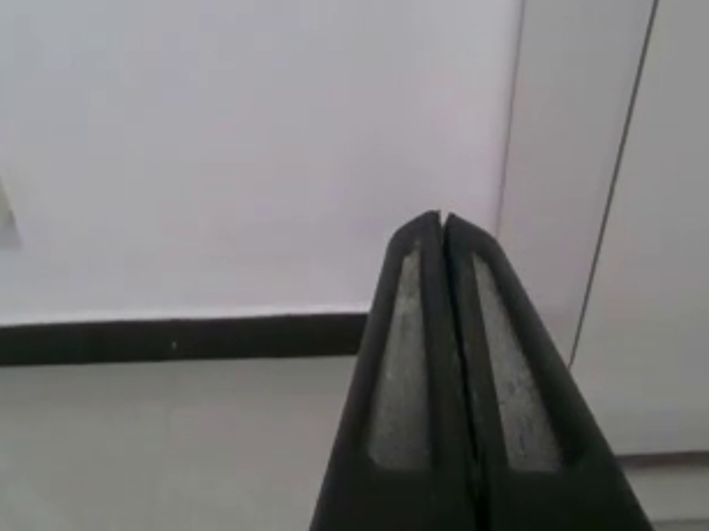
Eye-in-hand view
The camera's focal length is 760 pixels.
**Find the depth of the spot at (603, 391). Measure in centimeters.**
67.2

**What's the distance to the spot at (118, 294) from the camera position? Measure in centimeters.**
94.5

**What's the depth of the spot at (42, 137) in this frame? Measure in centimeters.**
80.8

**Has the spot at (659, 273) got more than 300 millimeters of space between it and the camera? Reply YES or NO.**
YES.

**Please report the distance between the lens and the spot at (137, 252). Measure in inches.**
35.7

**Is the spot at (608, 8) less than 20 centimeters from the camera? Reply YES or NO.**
NO.

